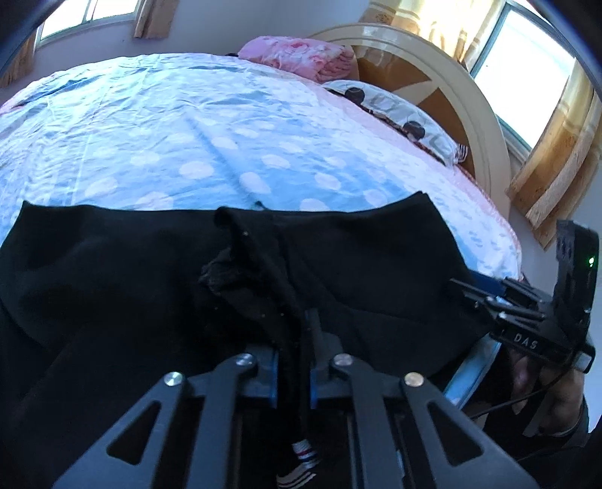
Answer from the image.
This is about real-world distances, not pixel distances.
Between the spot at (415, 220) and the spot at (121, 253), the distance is 0.221 m.
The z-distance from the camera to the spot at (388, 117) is 0.676 m.
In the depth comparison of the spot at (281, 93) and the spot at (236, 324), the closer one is the spot at (236, 324).
